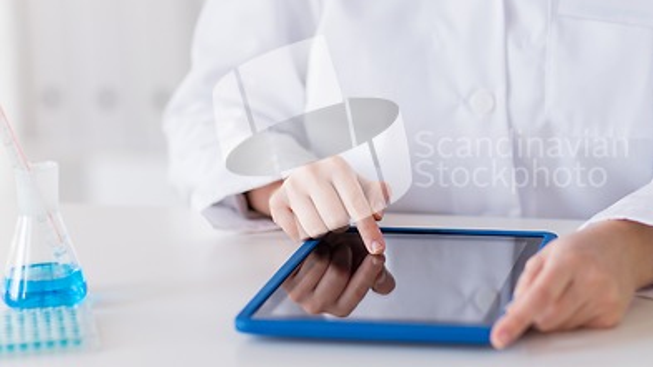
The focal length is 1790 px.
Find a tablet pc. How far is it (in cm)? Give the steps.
Location: (392, 288)
Edges: (236, 318), (552, 238)
Apparent span = sqrt((552 - 236)^2 + (318 - 238)^2) = 326 px
True span: about 24.7 cm
Distance = focal length * true span / apparent span = 1790 * 24.7 / 326 = 135.6 cm
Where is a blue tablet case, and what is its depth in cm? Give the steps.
Location: (369, 327)
Edges: (236, 324), (555, 238)
Apparent span = sqrt((555 - 236)^2 + (324 - 238)^2) = 330 px
True span: about 23.5 cm
Distance = focal length * true span / apparent span = 1790 * 23.5 / 330 = 127.5 cm
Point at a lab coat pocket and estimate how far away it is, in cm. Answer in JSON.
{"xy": [600, 72], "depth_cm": 175.4}
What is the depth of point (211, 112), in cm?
179.0
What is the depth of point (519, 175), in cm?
178.2
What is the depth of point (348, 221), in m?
1.507
